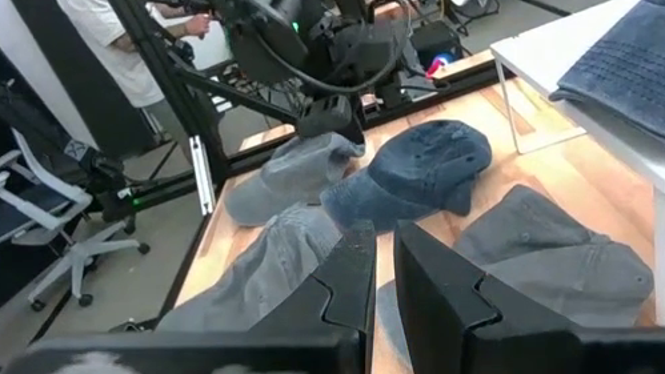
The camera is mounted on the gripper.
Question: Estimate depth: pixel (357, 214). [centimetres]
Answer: The depth at pixel (357, 214) is 55.6 cm.

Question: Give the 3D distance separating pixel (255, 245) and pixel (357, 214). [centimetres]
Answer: The segment joining pixel (255, 245) and pixel (357, 214) has a length of 15.6 cm.

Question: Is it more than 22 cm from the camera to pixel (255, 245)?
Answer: Yes

